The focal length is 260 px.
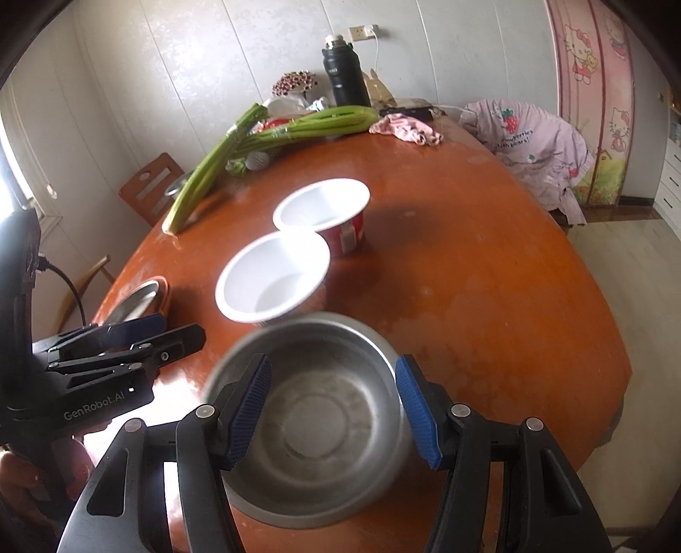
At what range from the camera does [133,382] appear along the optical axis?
0.279 feet

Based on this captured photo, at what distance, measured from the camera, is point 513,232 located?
24.8 centimetres

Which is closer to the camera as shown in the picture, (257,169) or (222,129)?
(257,169)

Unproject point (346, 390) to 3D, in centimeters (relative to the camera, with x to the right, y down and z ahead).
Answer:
(0.8, 7.3, 18.4)

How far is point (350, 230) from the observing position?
260mm

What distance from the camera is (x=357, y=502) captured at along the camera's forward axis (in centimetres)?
10.6

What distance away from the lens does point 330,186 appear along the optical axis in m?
0.308

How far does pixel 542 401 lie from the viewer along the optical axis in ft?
0.448

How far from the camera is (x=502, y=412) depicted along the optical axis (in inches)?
5.69

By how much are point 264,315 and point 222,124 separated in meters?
1.289

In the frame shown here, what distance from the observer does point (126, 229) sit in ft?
3.483

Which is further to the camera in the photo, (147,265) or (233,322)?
(147,265)

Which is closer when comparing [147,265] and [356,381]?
[356,381]

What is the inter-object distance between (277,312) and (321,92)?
1158mm

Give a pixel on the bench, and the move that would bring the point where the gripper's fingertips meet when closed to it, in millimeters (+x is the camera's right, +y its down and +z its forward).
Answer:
[468, 272], offset (127, -54, 103)

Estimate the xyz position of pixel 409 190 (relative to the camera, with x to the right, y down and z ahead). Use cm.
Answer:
(10.6, -14.5, 35.1)

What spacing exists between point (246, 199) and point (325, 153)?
212mm

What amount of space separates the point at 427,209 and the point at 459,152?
0.721 ft
